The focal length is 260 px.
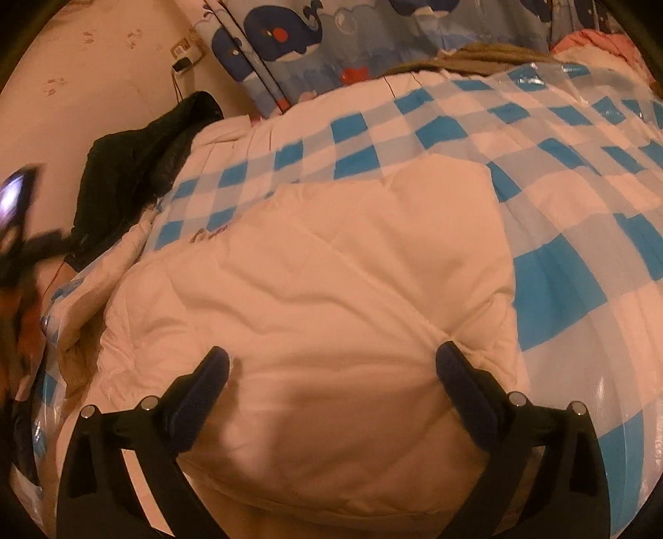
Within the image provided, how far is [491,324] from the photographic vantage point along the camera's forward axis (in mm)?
99

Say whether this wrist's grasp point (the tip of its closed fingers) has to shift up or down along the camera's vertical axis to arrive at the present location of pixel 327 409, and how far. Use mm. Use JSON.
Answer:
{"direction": "down", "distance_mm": 22}

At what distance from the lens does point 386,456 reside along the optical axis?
0.279 ft

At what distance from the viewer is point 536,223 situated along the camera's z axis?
0.409 feet

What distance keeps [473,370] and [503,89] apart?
0.413 metres

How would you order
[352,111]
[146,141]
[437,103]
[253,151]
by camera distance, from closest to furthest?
1. [437,103]
2. [352,111]
3. [253,151]
4. [146,141]

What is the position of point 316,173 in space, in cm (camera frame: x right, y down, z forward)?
(-2.1, -13.7, 31.7)

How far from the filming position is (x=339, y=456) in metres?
0.090

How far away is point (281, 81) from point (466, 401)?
801mm

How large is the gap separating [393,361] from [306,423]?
0.049 metres

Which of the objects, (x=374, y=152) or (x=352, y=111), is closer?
(x=374, y=152)

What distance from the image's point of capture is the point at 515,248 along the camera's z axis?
128 millimetres

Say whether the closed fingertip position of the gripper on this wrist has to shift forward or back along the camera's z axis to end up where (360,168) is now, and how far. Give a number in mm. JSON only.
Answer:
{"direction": "forward", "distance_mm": 148}

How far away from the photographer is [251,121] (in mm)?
591

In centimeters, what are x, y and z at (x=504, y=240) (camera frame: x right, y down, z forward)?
(8.8, -2.0, 10.9)

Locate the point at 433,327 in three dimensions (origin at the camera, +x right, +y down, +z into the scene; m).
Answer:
(0.048, 0.024, 0.115)

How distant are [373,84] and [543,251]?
1.447ft

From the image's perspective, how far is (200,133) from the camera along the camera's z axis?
1.726 feet

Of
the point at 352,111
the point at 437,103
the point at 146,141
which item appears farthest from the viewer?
the point at 146,141

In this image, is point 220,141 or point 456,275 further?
point 220,141

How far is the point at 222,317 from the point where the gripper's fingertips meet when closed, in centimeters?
7.0

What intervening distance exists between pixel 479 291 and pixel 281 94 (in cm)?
75.3

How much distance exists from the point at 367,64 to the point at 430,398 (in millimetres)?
784

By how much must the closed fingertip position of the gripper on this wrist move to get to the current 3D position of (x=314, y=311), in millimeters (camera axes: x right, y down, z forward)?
(-10, -20, 0)

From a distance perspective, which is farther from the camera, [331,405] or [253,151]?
[253,151]

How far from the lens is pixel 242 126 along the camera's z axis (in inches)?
21.19

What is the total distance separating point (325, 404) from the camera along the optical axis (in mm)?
106
